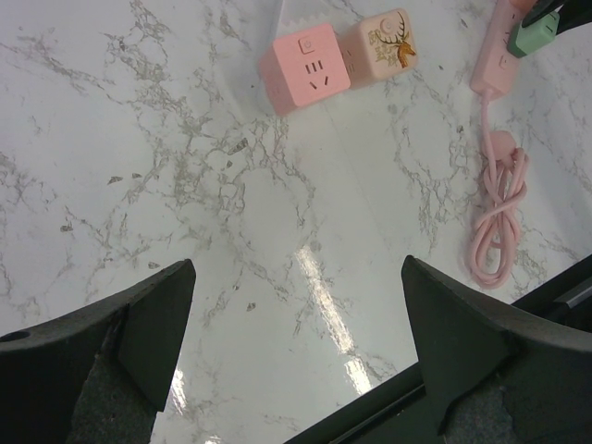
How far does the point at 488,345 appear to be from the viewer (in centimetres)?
8.0

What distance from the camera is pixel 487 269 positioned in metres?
0.446

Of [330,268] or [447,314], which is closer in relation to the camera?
[447,314]

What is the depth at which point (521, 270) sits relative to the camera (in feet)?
1.515

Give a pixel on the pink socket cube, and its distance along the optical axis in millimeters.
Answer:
(305, 67), 313 millimeters

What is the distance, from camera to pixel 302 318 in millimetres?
383

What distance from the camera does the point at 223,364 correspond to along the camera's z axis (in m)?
0.358

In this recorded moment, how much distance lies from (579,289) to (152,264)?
1.764ft

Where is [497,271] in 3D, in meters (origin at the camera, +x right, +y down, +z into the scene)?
(0.227, 0.056, 0.417)

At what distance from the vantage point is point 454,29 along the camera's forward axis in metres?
0.478

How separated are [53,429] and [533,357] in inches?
3.58

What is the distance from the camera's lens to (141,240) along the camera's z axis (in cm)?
35.2

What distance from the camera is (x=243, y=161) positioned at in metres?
0.386

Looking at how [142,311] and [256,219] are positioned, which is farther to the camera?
[256,219]

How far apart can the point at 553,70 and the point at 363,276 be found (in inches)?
16.45

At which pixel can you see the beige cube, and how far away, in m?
[387, 44], 0.337 m

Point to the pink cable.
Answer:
(499, 222)

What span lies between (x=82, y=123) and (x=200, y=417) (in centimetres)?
30.7

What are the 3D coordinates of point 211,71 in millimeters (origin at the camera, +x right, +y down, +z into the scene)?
(-97, -163, 388)

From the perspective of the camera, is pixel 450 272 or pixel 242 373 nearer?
pixel 242 373
